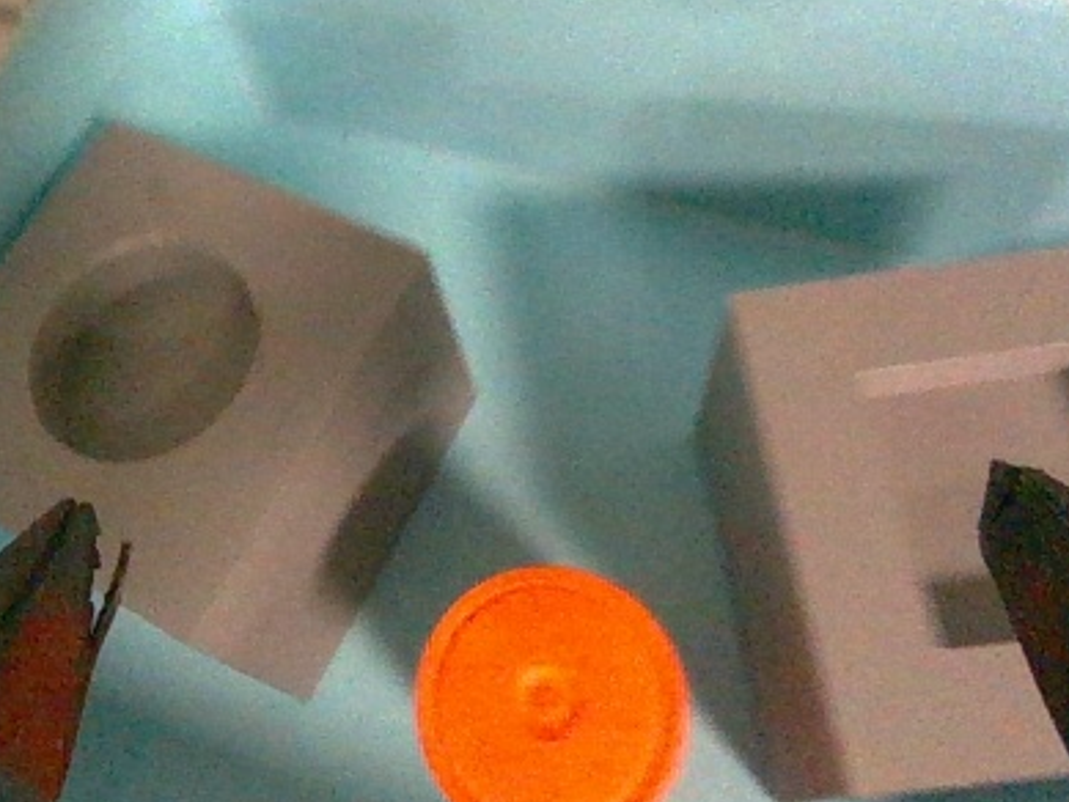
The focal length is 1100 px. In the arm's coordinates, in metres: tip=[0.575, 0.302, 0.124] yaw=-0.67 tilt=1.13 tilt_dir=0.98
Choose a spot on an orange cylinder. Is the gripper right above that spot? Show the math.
Orange cylinder: at (550, 707)
Going straight down, the gripper lands at: (547, 730)
Gap right in the image ≈ 0.001 m
Gap up in the image ≈ 0.003 m
Image right, in the arm's axes = (cos(yaw), sin(yaw)) = (cos(-0.67), sin(-0.67)) = (0.784, -0.621)
Image up, in the arm's axes = (-sin(yaw), cos(yaw)) = (0.621, 0.784)
Move = gap right × image right + gap up × image up = 0.001 × (0.784, -0.621) + 0.003 × (0.621, 0.784) = (0.003, 0.002) m
Target = tip + move = (0.575, 0.302) + (0.003, 0.002) = (0.578, 0.304) m
Distance to move = √(0.003² + 0.002²) = 0.004 m
Lined up (within 0.02 m)? 0.004 < 0.02, so yes
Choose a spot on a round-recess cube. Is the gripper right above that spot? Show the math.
Round-recess cube: at (185, 388)
Going straight down, the gripper lands at: (547, 730)
Gap right in the image ≈ -0.070 m
Gap up in the image ≈ 0.068 m
Image right, in the arm's axes = (cos(yaw), sin(yaw)) = (cos(-0.67), sin(-0.67)) = (0.784, -0.621)
Image up, in the arm's axes = (-sin(yaw), cos(yaw)) = (0.621, 0.784)
Move = gap right × image right + gap up × image up = -0.070 × (0.784, -0.621) + 0.068 × (0.621, 0.784) = (-0.013, 0.097) m
Target = tip + move = (0.575, 0.302) + (-0.013, 0.097) = (0.562, 0.399) m
Distance to move = √((-0.013)² + 0.097²) = 0.098 m
Lined up (within 0.02 m)? 0.098 ≥ 0.02, so no
